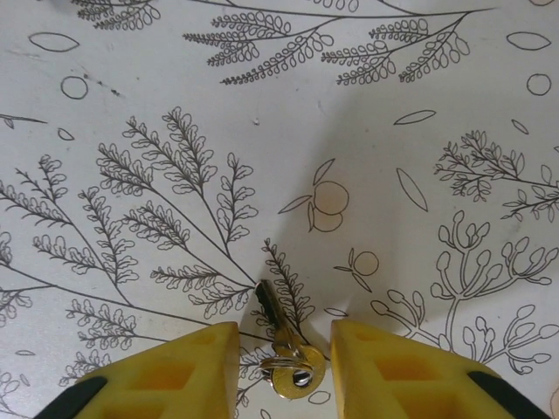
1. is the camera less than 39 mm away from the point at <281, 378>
no
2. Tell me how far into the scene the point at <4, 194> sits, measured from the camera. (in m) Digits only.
0.086
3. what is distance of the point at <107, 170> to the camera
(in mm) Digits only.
86
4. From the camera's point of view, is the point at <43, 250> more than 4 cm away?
yes
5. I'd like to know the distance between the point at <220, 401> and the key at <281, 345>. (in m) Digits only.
0.028
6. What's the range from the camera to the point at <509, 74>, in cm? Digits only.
8.7
